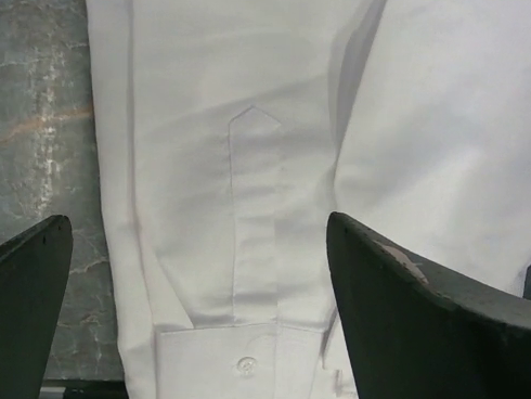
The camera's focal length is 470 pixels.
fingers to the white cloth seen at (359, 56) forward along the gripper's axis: 12 cm
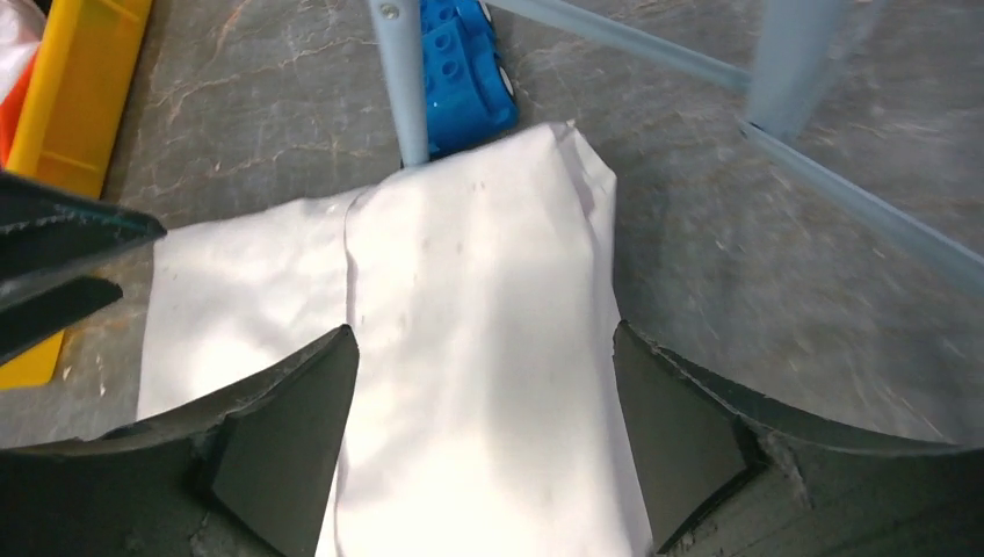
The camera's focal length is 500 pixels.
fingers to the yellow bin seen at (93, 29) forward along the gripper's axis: 29 cm
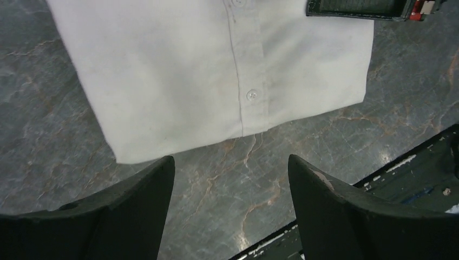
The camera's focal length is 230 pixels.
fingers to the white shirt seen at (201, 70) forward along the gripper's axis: 9 cm
